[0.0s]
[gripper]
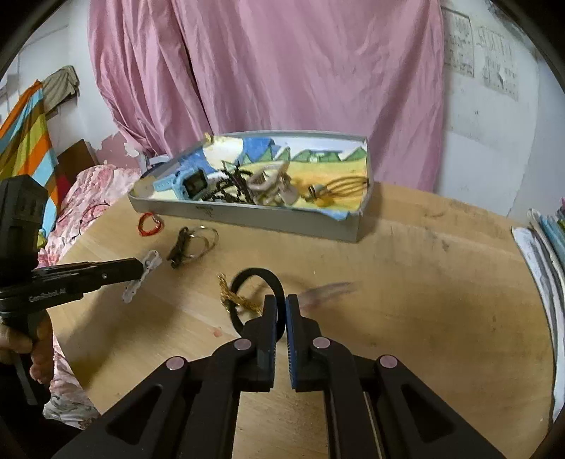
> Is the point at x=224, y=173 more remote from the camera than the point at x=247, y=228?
Yep.
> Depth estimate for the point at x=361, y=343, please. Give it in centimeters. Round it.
13
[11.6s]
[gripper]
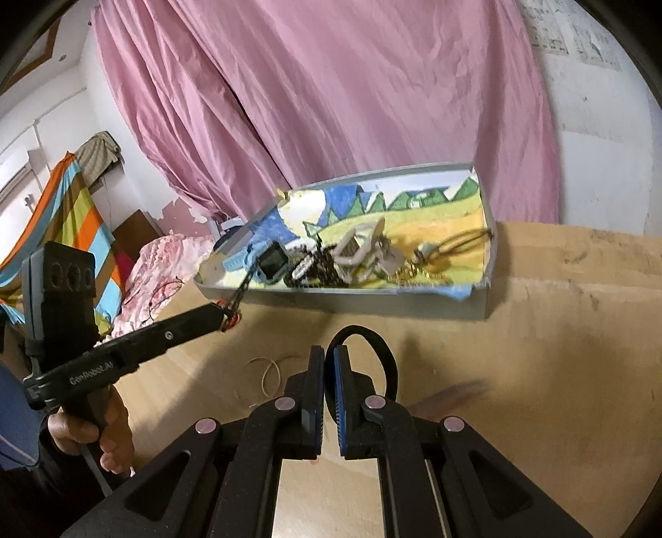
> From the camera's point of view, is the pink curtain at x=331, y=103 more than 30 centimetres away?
Yep.
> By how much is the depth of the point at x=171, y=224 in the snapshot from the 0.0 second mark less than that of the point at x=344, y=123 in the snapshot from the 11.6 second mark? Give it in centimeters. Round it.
43
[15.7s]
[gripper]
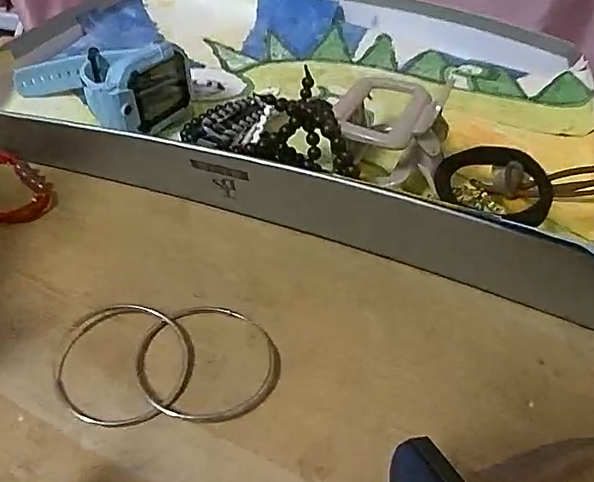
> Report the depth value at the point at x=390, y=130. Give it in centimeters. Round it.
21
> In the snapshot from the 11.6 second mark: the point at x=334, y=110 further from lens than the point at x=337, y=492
Yep.
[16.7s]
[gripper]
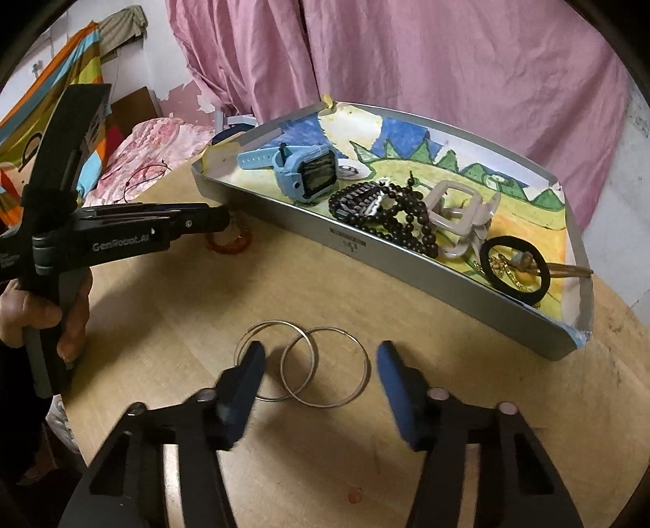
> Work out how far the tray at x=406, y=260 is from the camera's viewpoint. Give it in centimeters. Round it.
13
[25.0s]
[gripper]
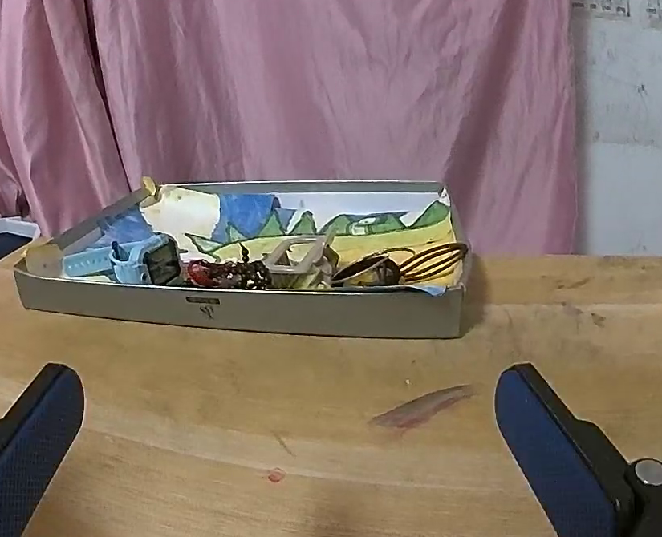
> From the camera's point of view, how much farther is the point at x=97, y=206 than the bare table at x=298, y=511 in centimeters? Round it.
72
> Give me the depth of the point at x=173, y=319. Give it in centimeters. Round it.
33
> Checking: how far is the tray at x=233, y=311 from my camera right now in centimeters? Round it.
31
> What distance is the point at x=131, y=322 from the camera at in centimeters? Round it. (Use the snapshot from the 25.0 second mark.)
34
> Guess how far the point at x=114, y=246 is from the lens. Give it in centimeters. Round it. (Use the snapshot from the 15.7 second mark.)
20
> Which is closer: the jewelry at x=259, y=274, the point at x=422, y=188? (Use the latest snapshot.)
jewelry at x=259, y=274
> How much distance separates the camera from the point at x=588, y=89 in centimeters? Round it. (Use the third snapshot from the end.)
29
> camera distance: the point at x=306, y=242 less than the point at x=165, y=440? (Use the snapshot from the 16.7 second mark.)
Nope.
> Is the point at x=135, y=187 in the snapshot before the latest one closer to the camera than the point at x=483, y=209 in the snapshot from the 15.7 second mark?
Nope.
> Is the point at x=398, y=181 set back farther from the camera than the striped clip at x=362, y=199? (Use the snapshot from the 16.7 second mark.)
Yep.
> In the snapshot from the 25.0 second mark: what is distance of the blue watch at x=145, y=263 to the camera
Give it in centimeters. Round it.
35
